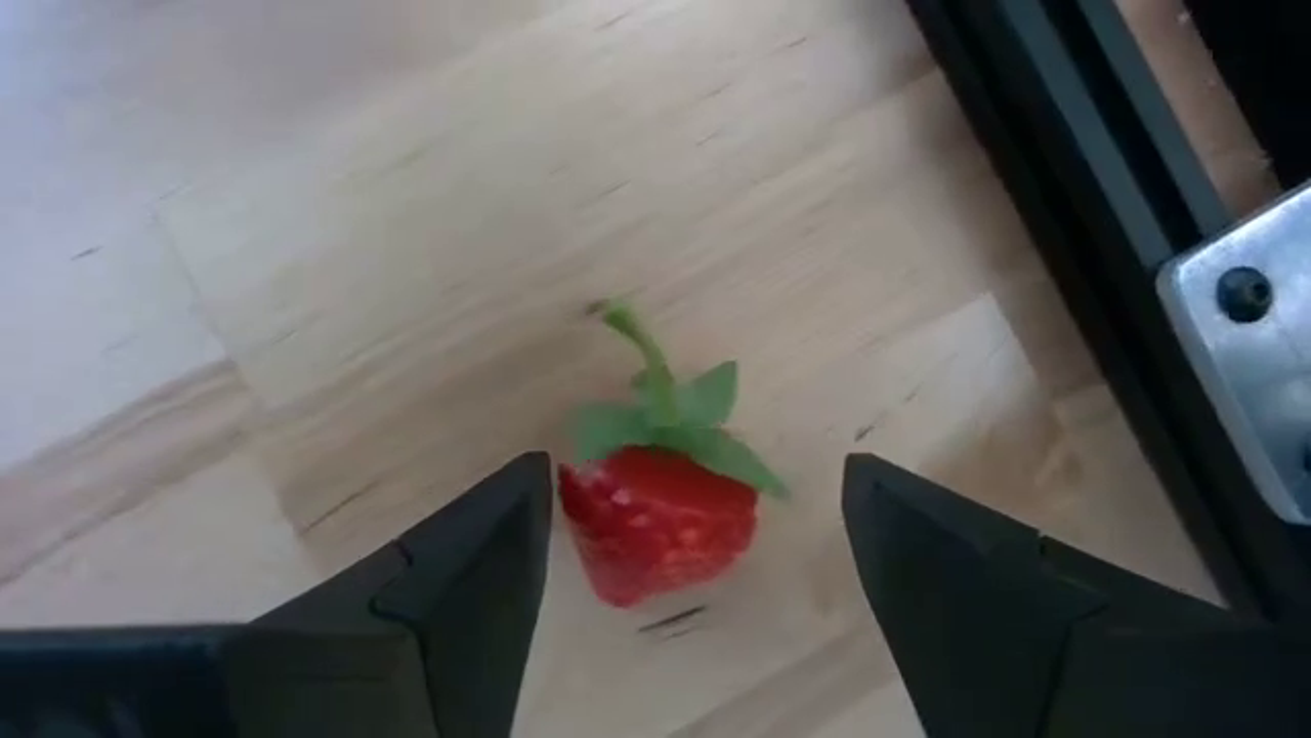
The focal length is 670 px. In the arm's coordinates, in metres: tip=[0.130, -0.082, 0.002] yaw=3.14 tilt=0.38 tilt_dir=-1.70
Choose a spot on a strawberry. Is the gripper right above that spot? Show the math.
Strawberry: pixel (662, 480)
Going straight down, the gripper lands at: (716, 481)
Offset right in the picture ≈ -0.009 m
Offset up in the picture ≈ 0.001 m
Picture right, in the arm's axes = (cos(yaw), sin(yaw)) = (cos(3.14), sin(3.14)) = (-1.000, 0.002)
Picture up, in the arm's axes = (-sin(yaw), cos(yaw)) = (-0.002, -1.000)
Move = offset right × picture right + offset up × picture up = -0.009 × (-1.000, 0.002) + 0.001 × (-0.002, -1.000) = (0.009, -0.001) m
New position = tip + move = (0.130, -0.082) + (0.009, -0.001) = (0.139, -0.083) m
Distance to move = √(0.009² + (-0.001)²) = 0.009 m
Lined up (within 0.02 m)? 0.009 < 0.02, so yes
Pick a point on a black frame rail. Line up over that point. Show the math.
Black frame rail: pixel (1039, 58)
Going straight down, the gripper lands at: (716, 481)
Offset right in the picture ≈ 0.057 m
Offset up in the picture ≈ 0.072 m
Picture right, in the arm's axes = (cos(yaw), sin(yaw)) = (cos(3.14), sin(3.14)) = (-1.000, 0.002)
Picture up, in the arm's axes = (-sin(yaw), cos(yaw)) = (-0.002, -1.000)
Move = offset right × picture right + offset up × picture up = 0.057 × (-1.000, 0.002) + 0.072 × (-0.002, -1.000) = (-0.057, -0.072) m
New position = tip + move = (0.130, -0.082) + (-0.057, -0.072) = (0.073, -0.154) m
Distance to move = √((-0.057)² + (-0.072)²) = 0.092 m
Lined up already (within 0.02 m)? 0.092 ≥ 0.02, so no
